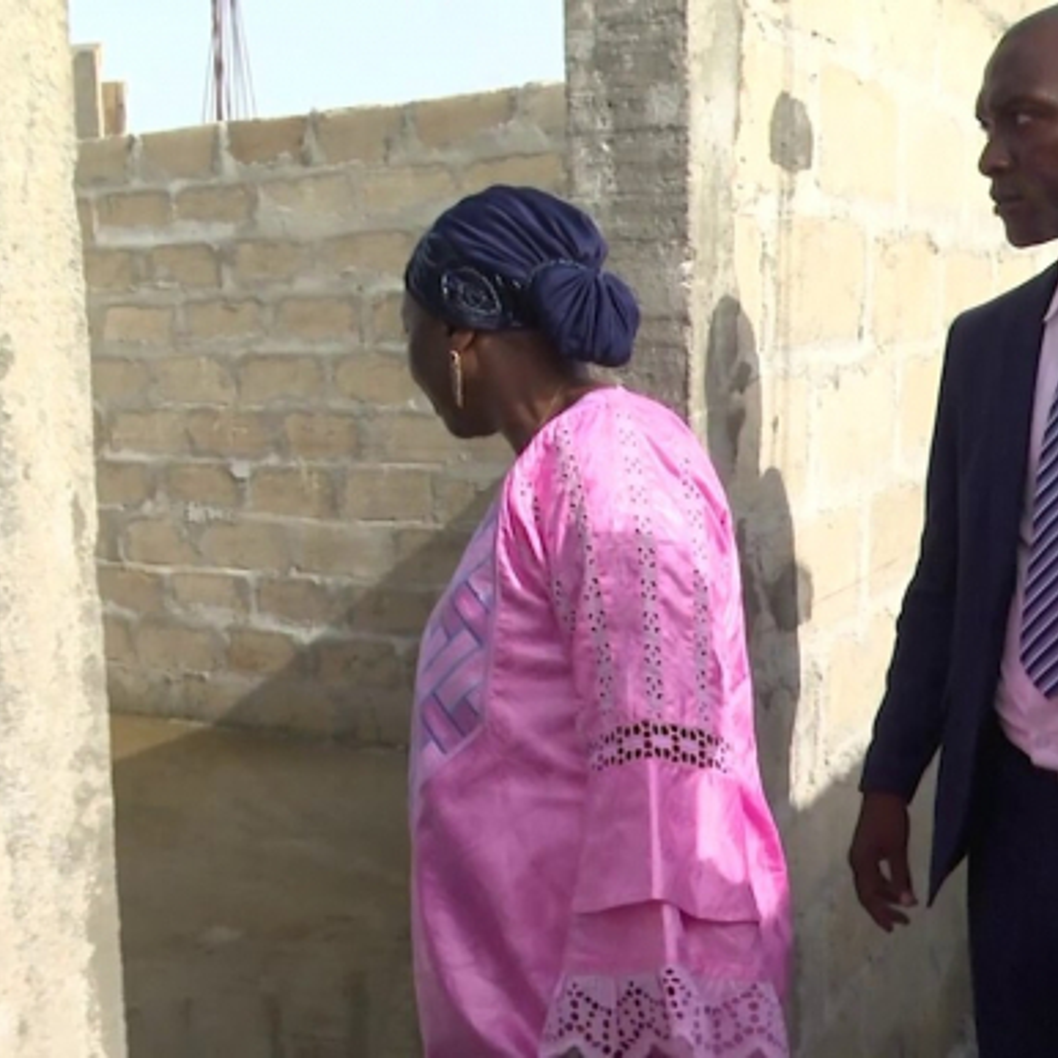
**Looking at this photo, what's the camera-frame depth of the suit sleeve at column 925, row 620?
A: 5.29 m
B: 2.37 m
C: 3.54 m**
B

